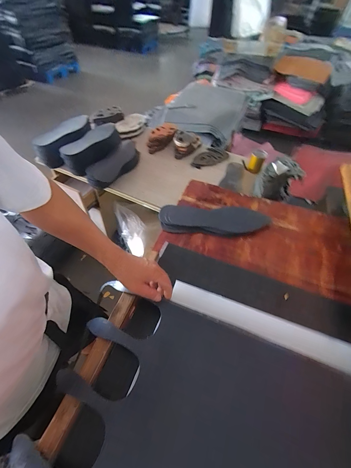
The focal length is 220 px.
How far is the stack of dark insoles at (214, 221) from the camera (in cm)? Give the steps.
Edges: (158, 219), (271, 222)
True span ≈ 35.8 cm
Span in pixels = sqrt((271 - 158)^2 + (222 - 219)^2) = 113 px
Distance = focal length * true span / span in pixels = 220 * 35.8 / 113 = 69.7 cm
